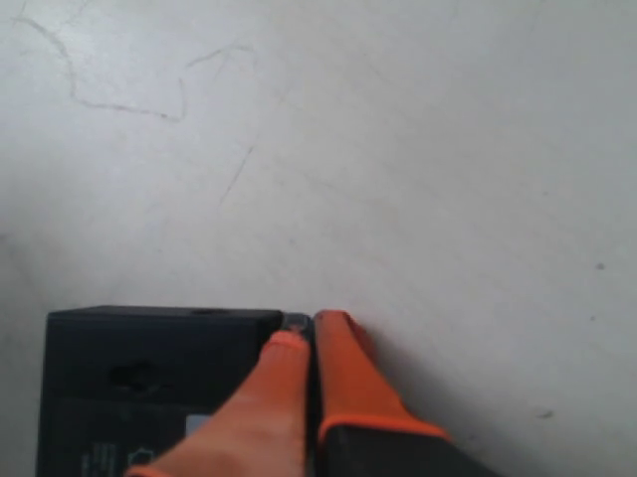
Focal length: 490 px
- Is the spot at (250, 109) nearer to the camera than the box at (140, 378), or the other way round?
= box at (140, 378)
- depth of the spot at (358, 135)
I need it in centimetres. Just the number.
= 12.5
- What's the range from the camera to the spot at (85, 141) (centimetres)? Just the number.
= 13.8
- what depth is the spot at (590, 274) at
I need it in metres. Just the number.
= 0.116
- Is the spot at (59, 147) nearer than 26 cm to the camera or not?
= yes
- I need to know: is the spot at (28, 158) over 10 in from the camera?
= no
